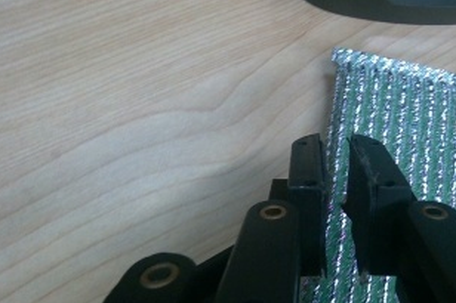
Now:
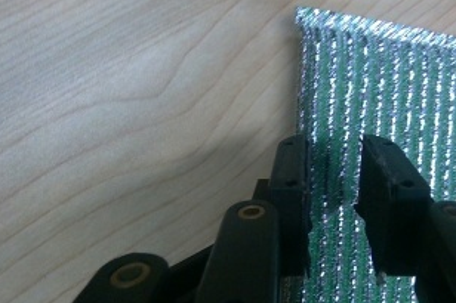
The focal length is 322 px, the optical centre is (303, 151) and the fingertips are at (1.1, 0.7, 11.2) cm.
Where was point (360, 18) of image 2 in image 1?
[387, 58]
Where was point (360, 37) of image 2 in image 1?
[386, 71]
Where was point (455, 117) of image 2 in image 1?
out of view
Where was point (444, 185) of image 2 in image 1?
out of view
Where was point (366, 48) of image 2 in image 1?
[391, 80]
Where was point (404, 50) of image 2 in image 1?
[426, 85]
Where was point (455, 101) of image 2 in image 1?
out of view
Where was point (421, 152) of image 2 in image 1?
[441, 173]
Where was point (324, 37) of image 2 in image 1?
[355, 69]
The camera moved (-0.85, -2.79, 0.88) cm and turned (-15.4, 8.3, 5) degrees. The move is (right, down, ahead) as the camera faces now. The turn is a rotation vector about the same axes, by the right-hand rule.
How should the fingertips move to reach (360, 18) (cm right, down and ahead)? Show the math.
Same point in image 1: (387, 58)
Lens distortion: small
With the camera's turn undone = (387, 58) rotated by (15.4, -8.3, -5) degrees = (333, -48)
Parallax in y = -48 - 18 = -66 px
Pixels from centre = -48 - 151 = -199 px
Depth = (focal length × move down - pixels from centre × move ahead) / parallax = (322 × (-2.79) - (-199) × 0.88) / (-66) = (-898.38 - (-175.12)) / (-66) = -723.26 / (-66) = 11.0 cm
Right of the camera = (x - centre x) × depth / focal length = (360 - 303) × 11.0 / 322 = 1.9 cm
Down from the camera = (y - centre y) × depth / focal length = (18 - 151) × 11.0 / 322 = -4.5 cm
From the fingertips = (right, down, depth) - fingertips = (1.9, -4.5, 11.0) - (1.1, 0.7, 11.2) = (0.8, -5.2, -0.2) cm
Between the fingers? no
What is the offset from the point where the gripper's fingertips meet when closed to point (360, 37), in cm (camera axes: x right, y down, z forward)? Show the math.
Same point in image 1: (386, 71)
Lens distortion: small
With the camera's turn undone = (386, 71) rotated by (15.4, -8.3, -5) degrees = (332, -32)
Parallax in y = -32 - 37 = -69 px
Pixels from centre = -32 - 151 = -183 px
Depth = (focal length × move down - pixels from centre × move ahead) / parallax = (322 × (-2.79) - (-183) × 0.88) / (-69) = (-898.38 - (-161.04)) / (-69) = -737.34 / (-69) = 10.7 cm
Right of the camera = (x - centre x) × depth / focal length = (360 - 303) × 10.7 / 322 = 1.9 cm
Down from the camera = (y - centre y) × depth / focal length = (37 - 151) × 10.7 / 322 = -3.8 cm
From the fingertips = (right, down, depth) - fingertips = (1.9, -3.8, 10.7) - (1.1, 0.7, 11.2) = (0.8, -4.5, -0.5) cm
Between the fingers? no
